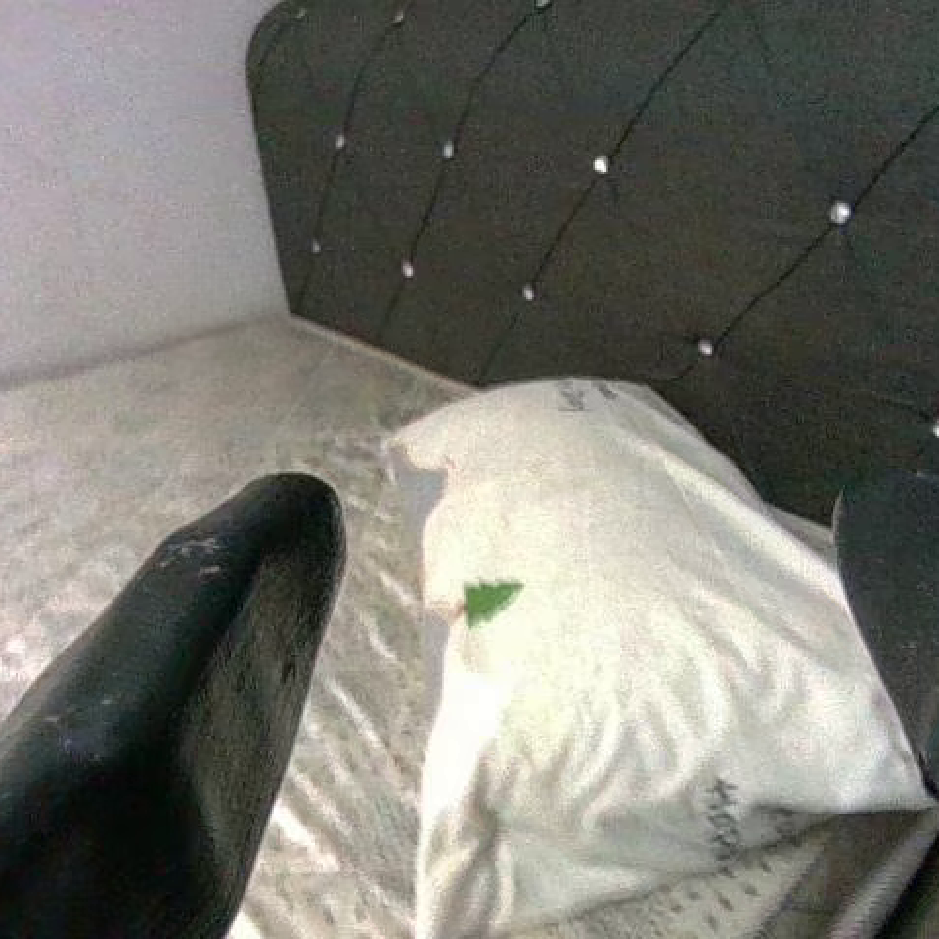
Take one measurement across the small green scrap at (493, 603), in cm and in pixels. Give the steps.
Real size ≈ 3.5 cm
Edge pixels: (464, 606), (511, 602)
Size in the image = sqrt((511 - 464)^2 + (606 - 602)^2) = 47 px
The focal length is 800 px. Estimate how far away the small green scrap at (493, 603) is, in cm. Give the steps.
Depth = focal length * real size / size in the image = 800 * 3.5 / 47 = 59.6 cm
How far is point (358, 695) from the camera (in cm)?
67.8
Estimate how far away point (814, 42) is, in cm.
69.1
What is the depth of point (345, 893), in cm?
52.4
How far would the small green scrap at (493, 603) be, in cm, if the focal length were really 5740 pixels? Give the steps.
Depth = focal length * real size / size in the image = 5740 * 3.5 / 47 = 427.4 cm
